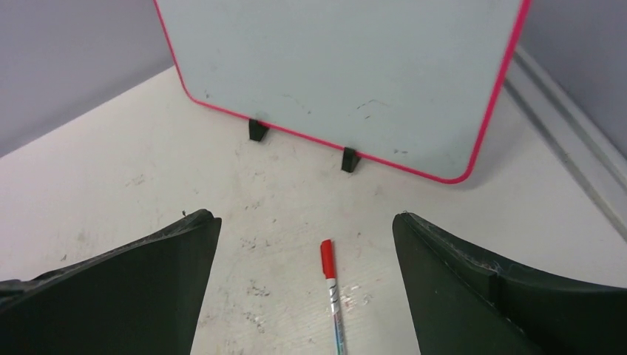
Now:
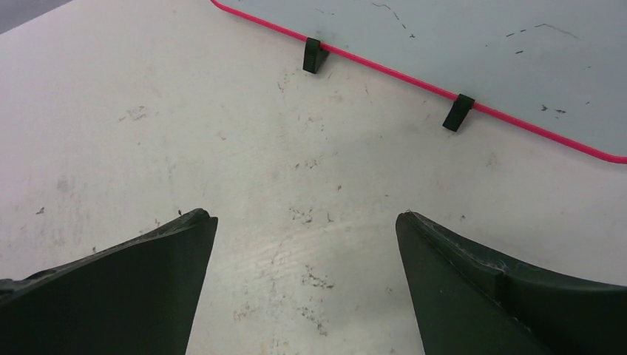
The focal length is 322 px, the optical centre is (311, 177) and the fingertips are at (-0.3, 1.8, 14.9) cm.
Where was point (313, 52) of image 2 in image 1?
[255, 127]
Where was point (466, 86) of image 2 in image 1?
[349, 141]
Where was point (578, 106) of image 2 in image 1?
[413, 147]
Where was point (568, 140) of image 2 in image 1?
[418, 171]
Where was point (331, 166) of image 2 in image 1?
[269, 206]
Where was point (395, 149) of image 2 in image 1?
[312, 189]
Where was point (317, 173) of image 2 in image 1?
[260, 211]
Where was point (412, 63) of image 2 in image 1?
[314, 129]
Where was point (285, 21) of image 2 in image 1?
[237, 109]
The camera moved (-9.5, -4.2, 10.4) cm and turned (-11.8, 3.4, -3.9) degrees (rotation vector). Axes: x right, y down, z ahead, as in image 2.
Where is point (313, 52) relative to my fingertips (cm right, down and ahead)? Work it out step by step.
In image 1: (255, 127)
Lens distortion: small
Without the rotation = (255, 127) rotated by (11.8, -3.4, 3.9) degrees = (237, 50)
Parallax in x = 237 - 313 = -76 px
Pixels from centre = 237 - 311 = -74 px
Depth = (focal length · move right - pixels from centre · move ahead) / parallax = (322 · (-9.5) - (-74) · 10.4) / (-76) = (-3059 - (-769.6)) / (-76) = -2289.4 / (-76) = 30.1 cm
Right of the camera = (x - centre x) · depth / focal length = (313 - 311) · 30.1 / 322 = 0.2 cm
Down from the camera = (y - centre y) · depth / focal length = (52 - 177) · 30.1 / 322 = -11.7 cm
From the fingertips = (right, down, depth) - fingertips = (0.2, -11.7, 30.1) - (-0.3, 1.8, 14.9) = (0.5, -13.5, 15.2) cm
Would the fingertips close on that exact spot? no
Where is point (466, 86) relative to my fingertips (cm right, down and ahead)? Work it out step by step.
In image 1: (349, 141)
Lens distortion: small
Without the rotation = (349, 141) rotated by (11.8, -3.4, 3.9) degrees = (336, 74)
Parallax in x = 336 - 466 = -130 px
Pixels from centre = 336 - 311 = 25 px
Depth = (focal length · move right - pixels from centre · move ahead) / parallax = (322 · (-9.5) - 25 · 10.4) / (-130) = (-3059 - 260) / (-130) = -3319 / (-130) = 25.5 cm
Right of the camera ≈ 12.5 cm
Down from the camera ≈ -7.3 cm
From the fingertips = (right, down, depth) - fingertips = (12.5, -7.3, 25.5) - (-0.3, 1.8, 14.9) = (12.8, -9.1, 10.6) cm
Would the fingertips close on that exact spot? no
